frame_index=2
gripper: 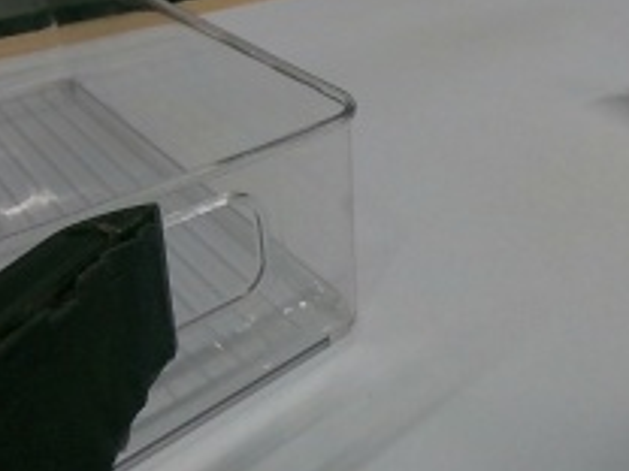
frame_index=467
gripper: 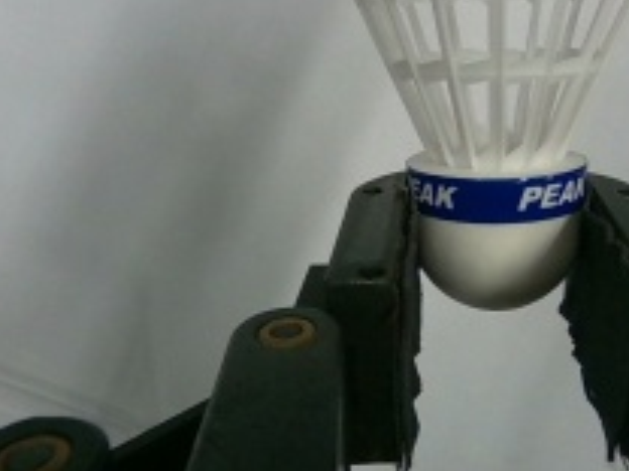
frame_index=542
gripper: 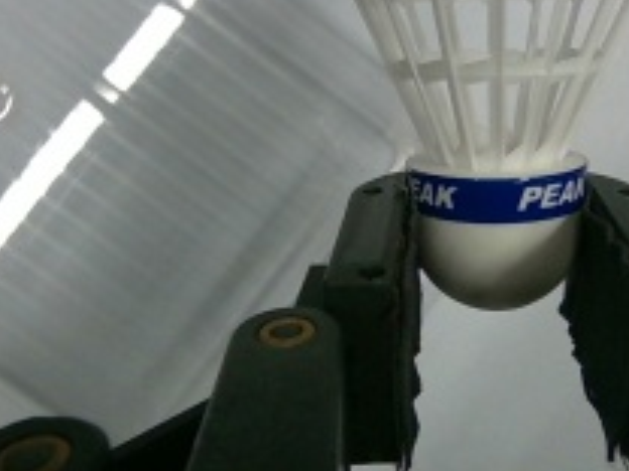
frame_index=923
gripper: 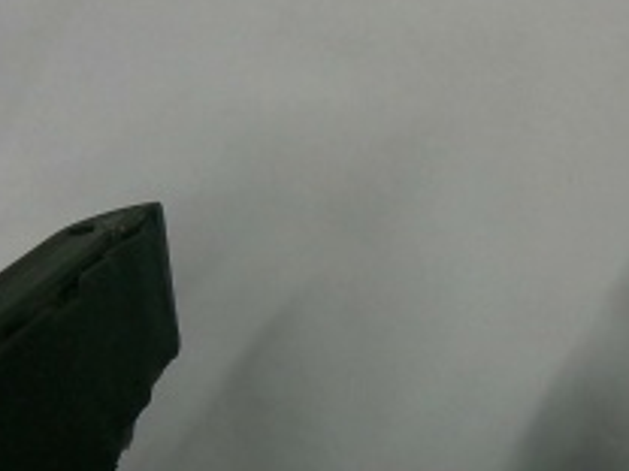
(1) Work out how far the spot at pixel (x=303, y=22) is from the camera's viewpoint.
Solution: Roughly 15 cm.
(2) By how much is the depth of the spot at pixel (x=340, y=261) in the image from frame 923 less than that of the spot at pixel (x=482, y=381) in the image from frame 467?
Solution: 11 cm.
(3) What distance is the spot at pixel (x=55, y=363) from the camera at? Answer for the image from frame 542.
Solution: Roughly 25 cm.
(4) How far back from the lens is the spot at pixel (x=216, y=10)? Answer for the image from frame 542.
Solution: Roughly 24 cm.
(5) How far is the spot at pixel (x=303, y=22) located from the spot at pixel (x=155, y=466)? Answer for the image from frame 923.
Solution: Roughly 10 cm.
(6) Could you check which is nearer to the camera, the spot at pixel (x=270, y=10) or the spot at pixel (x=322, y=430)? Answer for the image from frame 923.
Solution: The spot at pixel (x=322, y=430).
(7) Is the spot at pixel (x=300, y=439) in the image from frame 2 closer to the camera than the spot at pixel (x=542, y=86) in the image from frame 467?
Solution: Nope.
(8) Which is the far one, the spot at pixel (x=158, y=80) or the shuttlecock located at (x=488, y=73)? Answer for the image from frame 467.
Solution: The spot at pixel (x=158, y=80).
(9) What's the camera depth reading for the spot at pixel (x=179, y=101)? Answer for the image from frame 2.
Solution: Roughly 27 cm.
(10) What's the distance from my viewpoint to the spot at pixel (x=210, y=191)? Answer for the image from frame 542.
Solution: Roughly 24 cm.
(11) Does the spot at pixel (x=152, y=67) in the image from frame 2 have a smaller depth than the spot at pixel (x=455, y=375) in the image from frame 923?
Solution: Nope.
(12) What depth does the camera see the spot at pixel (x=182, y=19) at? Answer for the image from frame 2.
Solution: Roughly 23 cm.
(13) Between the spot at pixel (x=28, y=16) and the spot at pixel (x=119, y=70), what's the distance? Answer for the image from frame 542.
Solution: Roughly 3 cm.
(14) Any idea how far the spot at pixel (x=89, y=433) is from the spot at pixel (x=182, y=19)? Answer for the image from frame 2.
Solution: Roughly 18 cm.
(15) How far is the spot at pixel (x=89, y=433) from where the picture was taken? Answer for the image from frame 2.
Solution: Roughly 8 cm.
